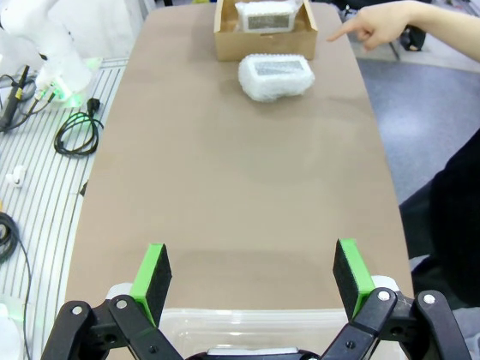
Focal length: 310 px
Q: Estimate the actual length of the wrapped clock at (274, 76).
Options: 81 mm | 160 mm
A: 160 mm
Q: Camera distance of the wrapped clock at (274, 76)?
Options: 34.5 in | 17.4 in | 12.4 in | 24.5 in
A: 24.5 in
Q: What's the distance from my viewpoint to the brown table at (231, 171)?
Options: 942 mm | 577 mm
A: 577 mm
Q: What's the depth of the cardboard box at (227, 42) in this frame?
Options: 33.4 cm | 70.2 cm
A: 70.2 cm
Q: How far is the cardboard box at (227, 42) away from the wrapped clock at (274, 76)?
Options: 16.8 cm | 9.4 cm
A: 16.8 cm
